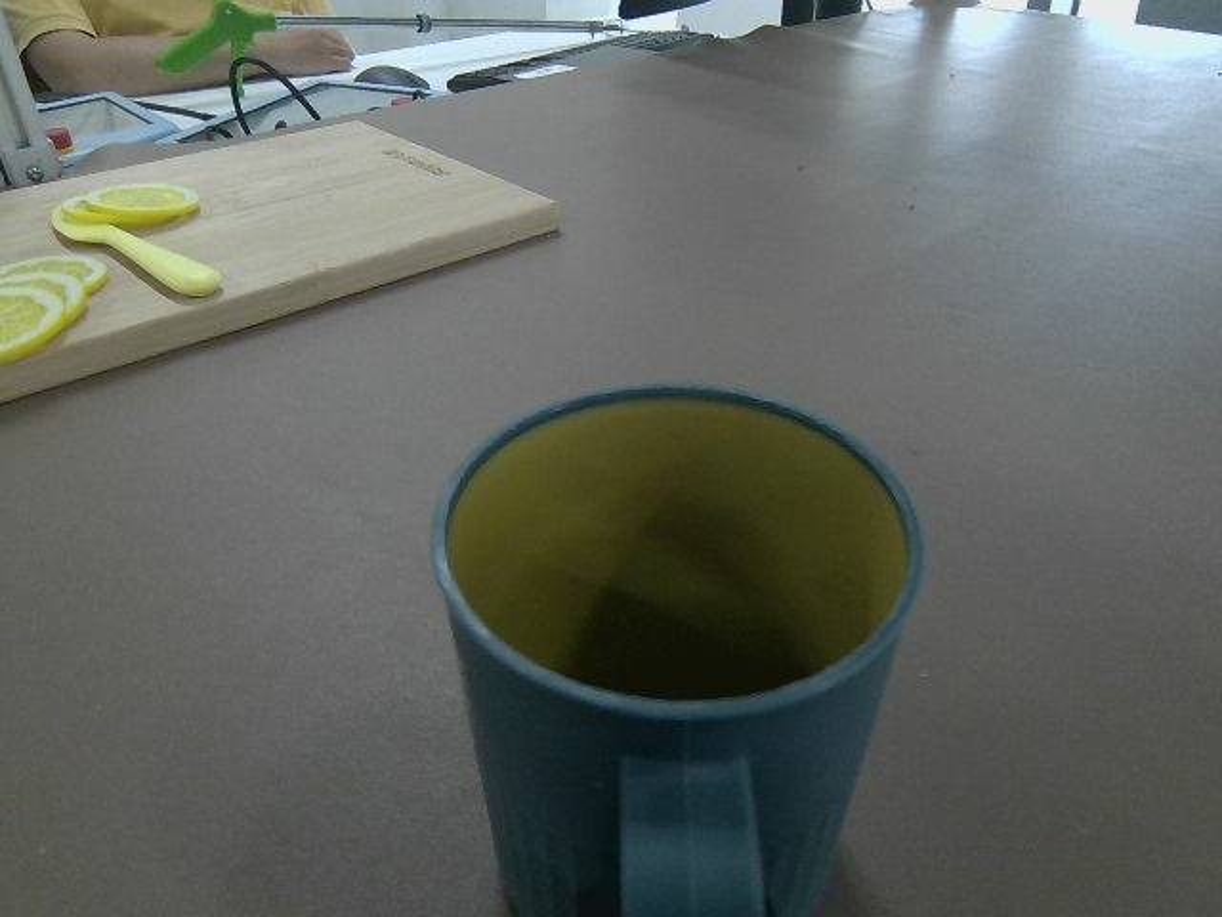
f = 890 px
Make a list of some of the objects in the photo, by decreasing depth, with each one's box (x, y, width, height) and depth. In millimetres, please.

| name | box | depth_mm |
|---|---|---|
| black computer mouse | [355, 65, 75, 25] | 1166 |
| wooden cutting board | [0, 122, 558, 281] | 486 |
| lemon slice | [82, 183, 118, 37] | 485 |
| lemon slice | [61, 197, 126, 30] | 475 |
| lemon slice | [0, 254, 109, 38] | 419 |
| yellow spoon | [52, 206, 169, 90] | 408 |
| lemon slice | [0, 271, 88, 56] | 392 |
| lemon slice | [0, 287, 63, 76] | 372 |
| blue mug | [433, 388, 487, 529] | 204 |

